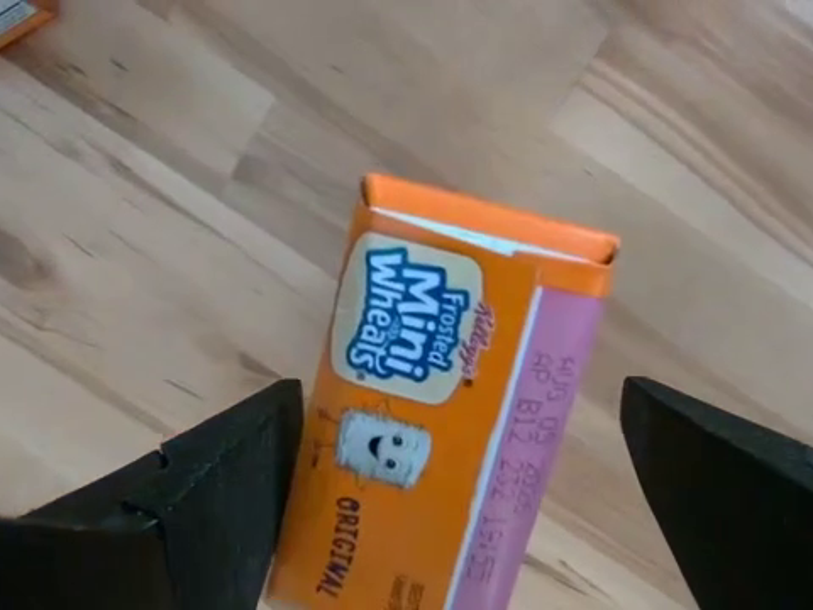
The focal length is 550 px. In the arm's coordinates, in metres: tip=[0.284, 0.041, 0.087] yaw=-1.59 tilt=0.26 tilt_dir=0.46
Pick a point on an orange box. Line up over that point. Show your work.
Orange box: pixel (476, 278)
Spot straight below the gripper: (471, 399)
Offset right in the image ~ 0.000 m
Offset up in the image ~ 0.027 m
Image right, in the arm's axes = (cos(yaw), sin(yaw)) = (cos(-1.59), sin(-1.59)) = (-0.019, -1.000)
Image up, in the arm's axes = (-sin(yaw), cos(yaw)) = (1.000, -0.019)
Move = offset right * image right + offset up * image up = 0.000 * (-0.019, -1.000) + 0.027 * (1.000, -0.019) = (0.027, -0.001) m
Target = tip + move = (0.284, 0.041) + (0.027, -0.001) = (0.311, 0.040) m
Distance to move = sqrt(0.027**2 + (-0.001)**2) = 0.027 m
Lined up already (within 0.02 m)? 0.027 >= 0.02, so no
